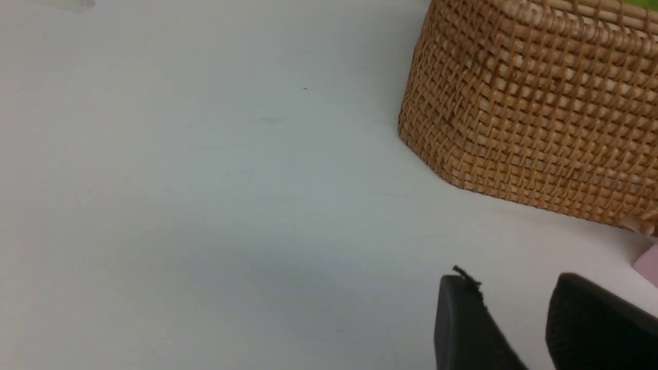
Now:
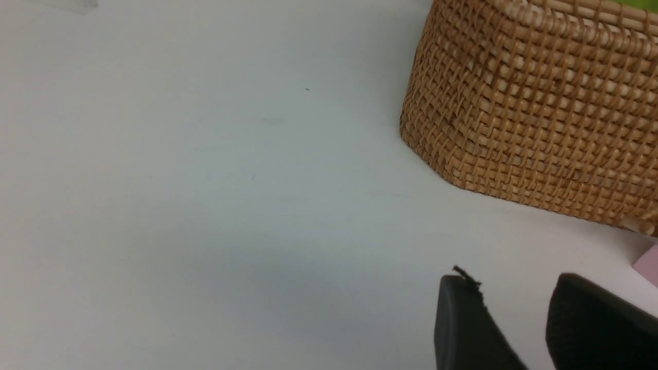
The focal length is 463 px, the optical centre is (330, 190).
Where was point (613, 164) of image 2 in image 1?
[612, 163]
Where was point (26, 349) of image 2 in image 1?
[20, 351]
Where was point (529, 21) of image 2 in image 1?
[528, 19]
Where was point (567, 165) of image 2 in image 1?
[567, 164]
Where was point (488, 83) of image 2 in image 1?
[487, 82]
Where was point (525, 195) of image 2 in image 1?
[524, 194]
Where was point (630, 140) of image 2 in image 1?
[630, 139]
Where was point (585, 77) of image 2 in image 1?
[584, 76]
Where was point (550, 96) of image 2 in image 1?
[549, 95]
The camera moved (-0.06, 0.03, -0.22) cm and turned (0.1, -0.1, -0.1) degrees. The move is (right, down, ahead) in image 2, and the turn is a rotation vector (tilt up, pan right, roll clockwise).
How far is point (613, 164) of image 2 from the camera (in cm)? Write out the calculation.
In image 1: (612, 163)
Lens distortion: small
Corrected for the turn = (612, 163) rotated by (-0.1, 0.1, 0.1) degrees = (613, 164)
Shift in x = 613 − 613 = 0 px, too small to triangulate
Estimated depth ≈ 27.7 cm
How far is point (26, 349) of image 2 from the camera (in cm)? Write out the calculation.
In image 1: (20, 351)
Lens distortion: small
Corrected for the turn = (20, 351) rotated by (-0.1, 0.1, 0.1) degrees = (21, 351)
Shift in x = 21 − 26 = -5 px, too small to triangulate
Estimated depth ≈ 19.4 cm
